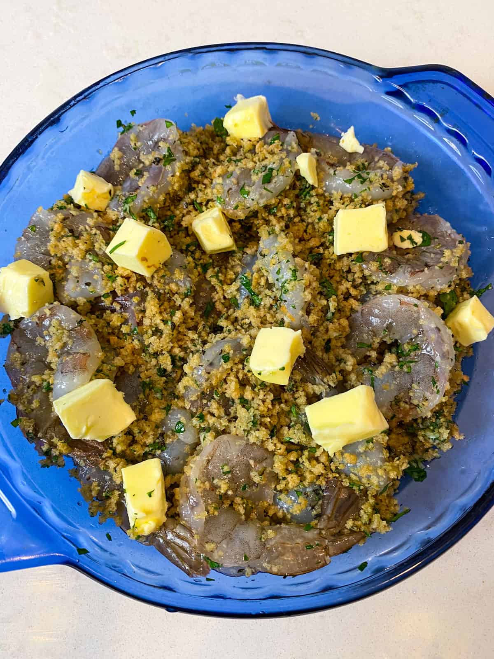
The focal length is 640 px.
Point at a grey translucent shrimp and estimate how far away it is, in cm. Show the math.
Position in the image: (250, 532)
Opposite edges: (189, 473), (325, 564)
Size in the image = sqrt((325 - 189)^2 + (564 - 473)^2) = 164 px
True size: about 7.1 cm
Distance from the camera = focal length * true size / size in the image = 640 * 7.1 / 164 = 27.7 cm
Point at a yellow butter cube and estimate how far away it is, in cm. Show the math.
Position in the image: (345, 418)
Opposite edges: (310, 430), (378, 408)
Size in the image = sqrt((378 - 310)^2 + (430 - 408)^2) = 71 px
True size: about 3.0 cm
Distance from the camera = focal length * true size / size in the image = 640 * 3.0 / 71 = 27.0 cm
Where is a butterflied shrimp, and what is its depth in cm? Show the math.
Position in the image: (282, 538)
Opposite edges: (207, 552), (362, 533)
Size in the image = sqrt((362 - 207)^2 + (552 - 533)^2) = 156 px
True size: about 6.8 cm
Distance from the camera = focal length * true size / size in the image = 640 * 6.8 / 156 = 27.9 cm
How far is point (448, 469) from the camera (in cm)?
31.3
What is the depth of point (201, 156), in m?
0.310
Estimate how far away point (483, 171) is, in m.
0.322
